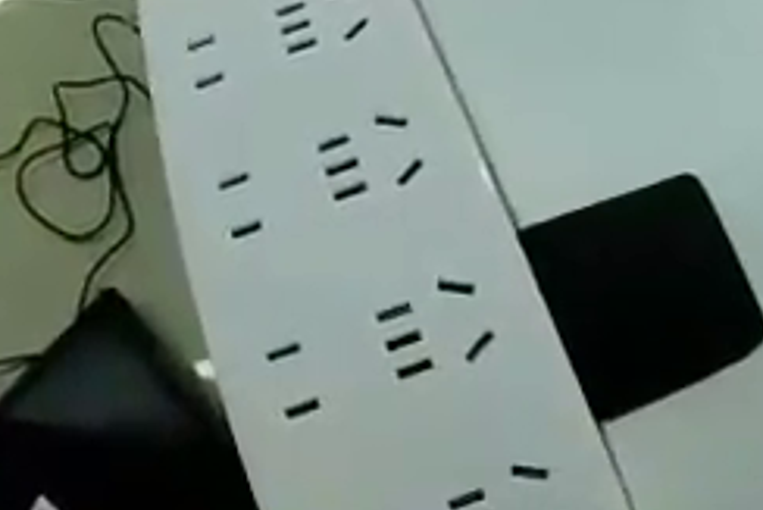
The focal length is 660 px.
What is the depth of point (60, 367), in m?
0.764
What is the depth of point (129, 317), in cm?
81.2
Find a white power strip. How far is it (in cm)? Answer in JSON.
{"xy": [392, 370], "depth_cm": 13.4}
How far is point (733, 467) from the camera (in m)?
0.144
